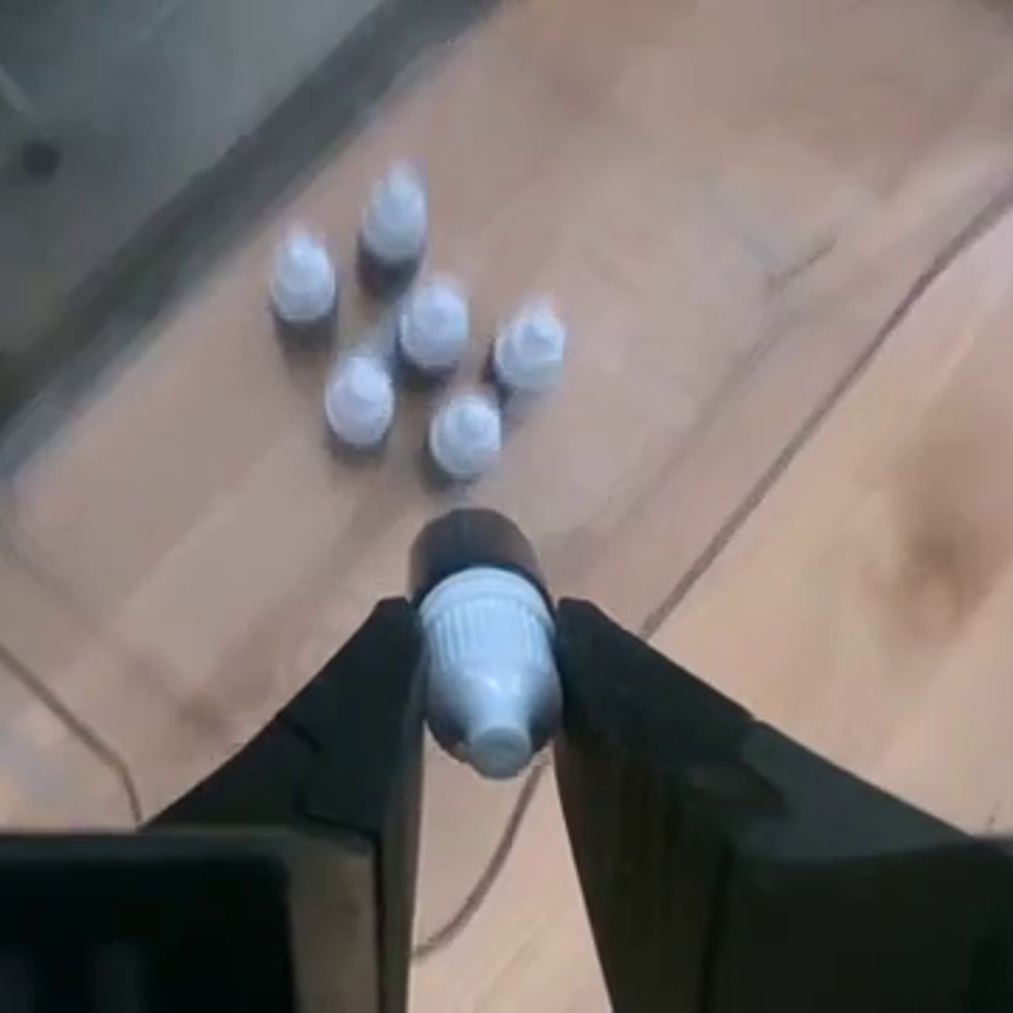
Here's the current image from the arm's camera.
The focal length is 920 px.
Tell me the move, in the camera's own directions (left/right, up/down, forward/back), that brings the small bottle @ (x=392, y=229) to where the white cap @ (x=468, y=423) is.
Right by 1.9 cm / down by 5.5 cm / back by 2.2 cm
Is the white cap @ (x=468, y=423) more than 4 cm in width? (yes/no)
No
